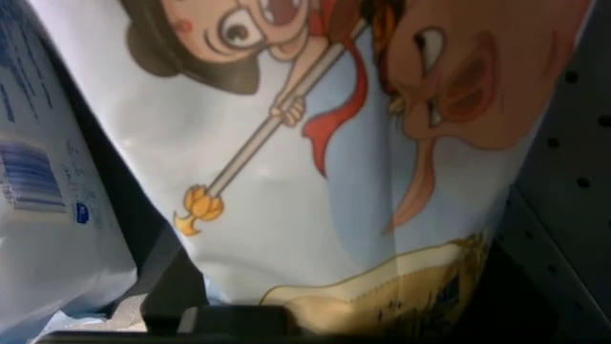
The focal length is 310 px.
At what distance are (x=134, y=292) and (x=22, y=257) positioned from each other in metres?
0.098

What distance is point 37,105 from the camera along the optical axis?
0.142m

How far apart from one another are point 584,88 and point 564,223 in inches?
3.19

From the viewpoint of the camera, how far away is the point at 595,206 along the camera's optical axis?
0.171 m

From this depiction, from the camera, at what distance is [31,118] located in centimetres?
13.3

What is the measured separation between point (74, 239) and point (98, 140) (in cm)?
10.4

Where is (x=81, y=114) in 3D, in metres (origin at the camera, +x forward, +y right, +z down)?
(0.215, -0.153, -0.040)

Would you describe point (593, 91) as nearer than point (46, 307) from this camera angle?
No

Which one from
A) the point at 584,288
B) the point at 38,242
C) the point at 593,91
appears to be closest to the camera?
the point at 38,242

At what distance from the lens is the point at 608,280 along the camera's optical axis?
0.180 metres

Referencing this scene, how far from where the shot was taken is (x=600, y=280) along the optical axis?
18.3 cm

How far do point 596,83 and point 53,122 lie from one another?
266 mm

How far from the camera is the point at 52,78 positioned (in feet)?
0.575

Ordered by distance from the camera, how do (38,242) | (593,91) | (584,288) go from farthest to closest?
1. (584,288)
2. (593,91)
3. (38,242)

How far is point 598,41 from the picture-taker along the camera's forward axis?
0.480 ft

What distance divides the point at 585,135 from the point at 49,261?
0.253 metres

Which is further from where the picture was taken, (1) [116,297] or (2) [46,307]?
(1) [116,297]

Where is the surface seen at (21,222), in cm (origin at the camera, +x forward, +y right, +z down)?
(10.5, -9.5, 1.7)

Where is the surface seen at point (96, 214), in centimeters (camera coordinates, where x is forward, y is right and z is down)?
(15.2, -10.1, 2.1)

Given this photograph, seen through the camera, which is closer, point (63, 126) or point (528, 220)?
point (63, 126)

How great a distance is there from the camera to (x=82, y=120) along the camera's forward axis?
0.700 feet

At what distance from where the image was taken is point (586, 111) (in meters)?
0.159

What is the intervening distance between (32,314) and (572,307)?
28.9 centimetres
